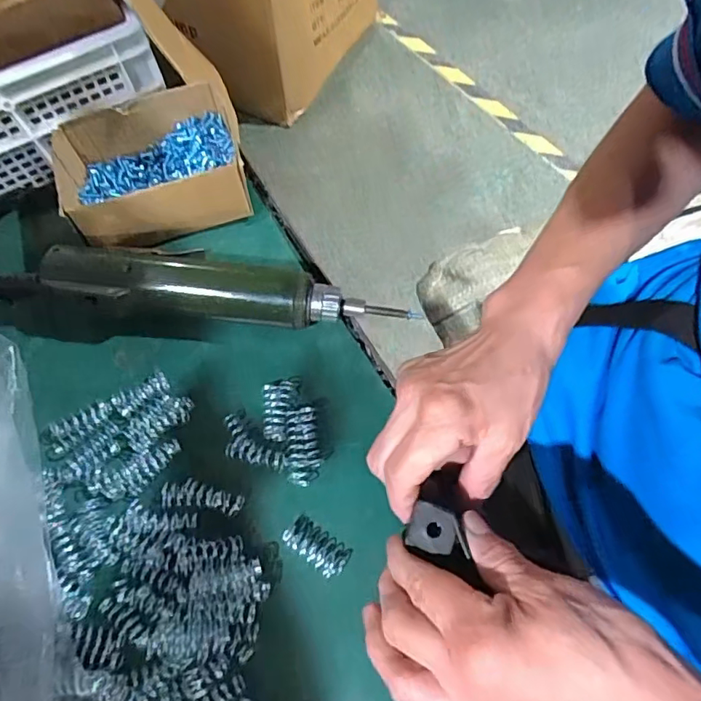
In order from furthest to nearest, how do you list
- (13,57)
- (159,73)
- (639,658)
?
(159,73), (13,57), (639,658)

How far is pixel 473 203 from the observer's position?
1.251 meters

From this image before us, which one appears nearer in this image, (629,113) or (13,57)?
(629,113)

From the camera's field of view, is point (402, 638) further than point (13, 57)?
No

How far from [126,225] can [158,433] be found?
0.147m

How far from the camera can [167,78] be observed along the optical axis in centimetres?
73.9

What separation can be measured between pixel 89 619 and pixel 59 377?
0.153 meters

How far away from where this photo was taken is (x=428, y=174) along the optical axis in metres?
1.298

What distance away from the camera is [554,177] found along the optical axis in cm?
124.5

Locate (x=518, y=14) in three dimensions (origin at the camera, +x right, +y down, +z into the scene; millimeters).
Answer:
(451, -903, 1454)

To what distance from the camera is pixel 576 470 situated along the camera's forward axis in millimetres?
377

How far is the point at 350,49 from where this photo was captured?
130.2 cm

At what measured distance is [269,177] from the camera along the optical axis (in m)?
1.251

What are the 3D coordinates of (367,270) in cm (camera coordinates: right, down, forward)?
(3.8, -17.7, 119.3)

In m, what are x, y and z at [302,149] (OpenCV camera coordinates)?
(-0.116, -0.483, 1.299)

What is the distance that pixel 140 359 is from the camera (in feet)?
1.210

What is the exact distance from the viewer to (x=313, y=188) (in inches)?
49.93

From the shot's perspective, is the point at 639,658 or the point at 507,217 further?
the point at 507,217

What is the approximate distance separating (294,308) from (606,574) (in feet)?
0.880

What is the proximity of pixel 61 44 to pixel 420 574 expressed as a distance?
0.708m

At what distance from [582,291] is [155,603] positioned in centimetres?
30.1

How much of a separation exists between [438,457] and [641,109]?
0.815 ft

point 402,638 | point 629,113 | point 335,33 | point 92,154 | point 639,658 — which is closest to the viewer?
point 639,658
